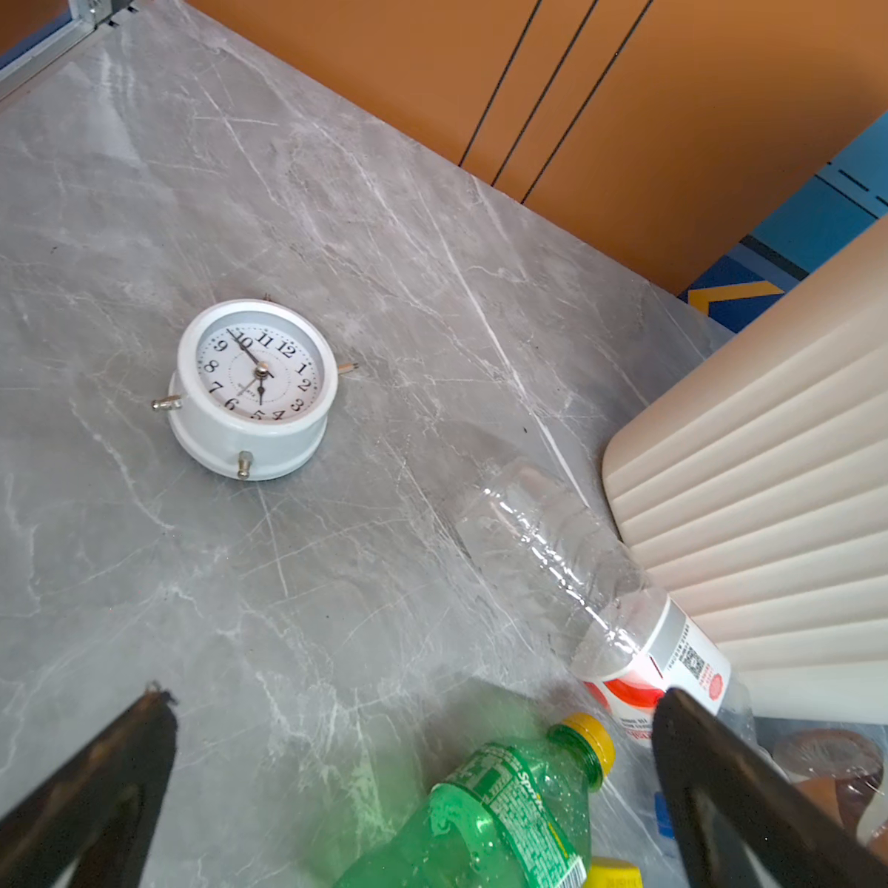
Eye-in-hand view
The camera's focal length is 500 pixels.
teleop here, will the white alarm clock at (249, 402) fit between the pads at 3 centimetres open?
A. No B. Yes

A

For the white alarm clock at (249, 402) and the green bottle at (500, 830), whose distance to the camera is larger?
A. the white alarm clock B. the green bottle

A

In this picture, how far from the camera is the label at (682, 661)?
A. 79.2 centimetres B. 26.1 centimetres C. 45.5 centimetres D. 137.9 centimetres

B

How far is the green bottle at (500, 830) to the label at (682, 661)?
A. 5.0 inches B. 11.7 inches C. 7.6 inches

A

